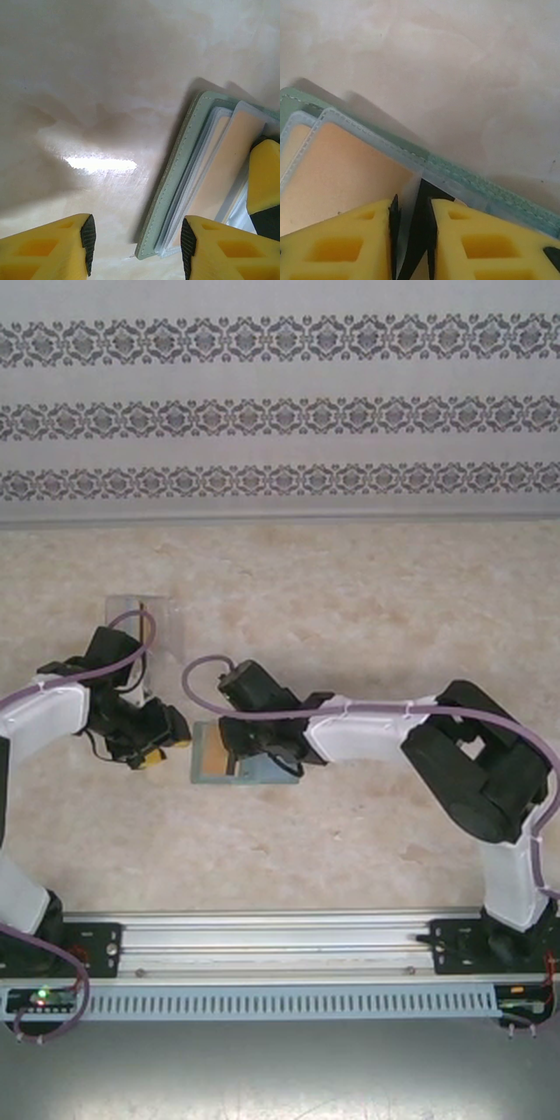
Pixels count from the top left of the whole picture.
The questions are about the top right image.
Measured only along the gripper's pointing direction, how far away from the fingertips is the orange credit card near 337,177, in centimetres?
1.8 centimetres.

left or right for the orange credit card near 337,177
Left.

